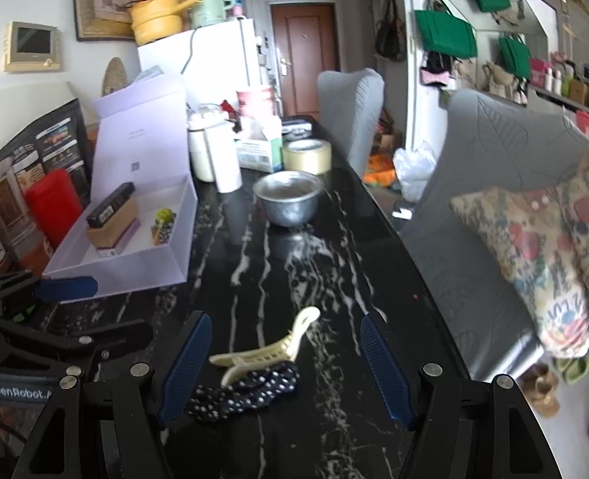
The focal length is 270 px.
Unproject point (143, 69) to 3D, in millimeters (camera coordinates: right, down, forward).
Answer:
(-647, -739, 853)

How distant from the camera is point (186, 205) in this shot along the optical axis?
0.388 m

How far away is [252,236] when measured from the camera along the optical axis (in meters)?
0.381

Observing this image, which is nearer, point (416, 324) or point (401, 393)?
point (401, 393)

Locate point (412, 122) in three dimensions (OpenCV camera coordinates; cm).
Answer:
(89.9, -88.1, 175.2)

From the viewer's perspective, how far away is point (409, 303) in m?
0.262

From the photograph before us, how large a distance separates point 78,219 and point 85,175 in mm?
128

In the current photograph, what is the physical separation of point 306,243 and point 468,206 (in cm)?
23.3

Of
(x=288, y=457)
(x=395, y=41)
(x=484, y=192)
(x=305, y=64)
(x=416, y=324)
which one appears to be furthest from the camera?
(x=305, y=64)

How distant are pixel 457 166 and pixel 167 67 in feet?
3.632

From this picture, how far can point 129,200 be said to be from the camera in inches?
15.89

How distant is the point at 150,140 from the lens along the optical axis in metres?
0.459

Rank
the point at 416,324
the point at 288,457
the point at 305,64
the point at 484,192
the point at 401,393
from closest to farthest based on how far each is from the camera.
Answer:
1. the point at 401,393
2. the point at 288,457
3. the point at 416,324
4. the point at 484,192
5. the point at 305,64

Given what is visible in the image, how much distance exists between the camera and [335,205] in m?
0.430

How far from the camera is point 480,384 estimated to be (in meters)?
0.064

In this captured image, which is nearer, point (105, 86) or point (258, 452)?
point (258, 452)

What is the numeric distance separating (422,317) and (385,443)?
135 millimetres

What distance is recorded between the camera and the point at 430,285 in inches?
17.22

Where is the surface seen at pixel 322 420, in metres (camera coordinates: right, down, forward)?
(0.023, 0.142, 0.176)

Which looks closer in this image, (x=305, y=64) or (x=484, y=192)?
(x=484, y=192)

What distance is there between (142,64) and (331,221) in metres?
1.106

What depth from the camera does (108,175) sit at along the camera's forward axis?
0.436m

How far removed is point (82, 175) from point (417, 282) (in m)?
0.629
